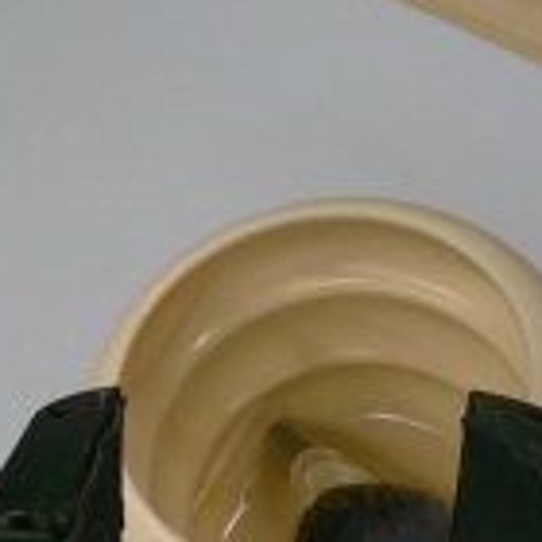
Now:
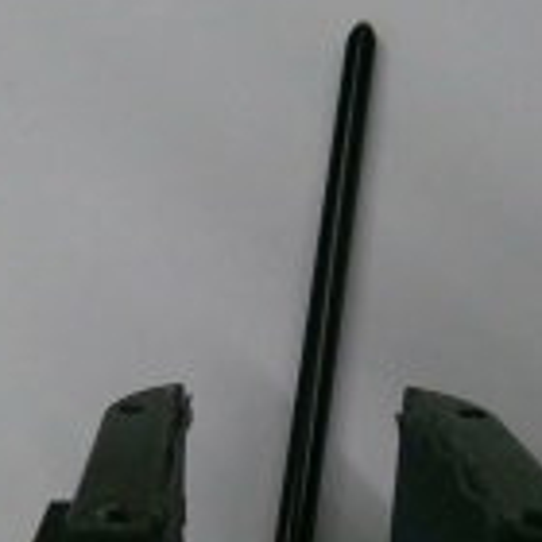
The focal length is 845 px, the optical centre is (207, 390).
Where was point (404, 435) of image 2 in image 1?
on the gripper
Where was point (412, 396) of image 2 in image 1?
on the gripper
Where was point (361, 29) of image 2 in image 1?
out of view
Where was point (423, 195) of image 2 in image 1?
out of view
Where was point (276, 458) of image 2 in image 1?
out of view
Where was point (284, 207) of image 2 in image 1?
out of view
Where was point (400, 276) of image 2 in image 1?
out of view
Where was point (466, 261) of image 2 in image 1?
out of view
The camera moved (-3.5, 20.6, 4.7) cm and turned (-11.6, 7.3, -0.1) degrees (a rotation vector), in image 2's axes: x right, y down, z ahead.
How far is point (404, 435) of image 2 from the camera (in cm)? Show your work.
Same point in image 1: it moves with the camera, so can't triangulate
Estimated depth ≈ 9.5 cm
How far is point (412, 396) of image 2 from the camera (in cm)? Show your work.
Same point in image 1: it moves with the camera, so can't triangulate
Estimated depth ≈ 10.1 cm
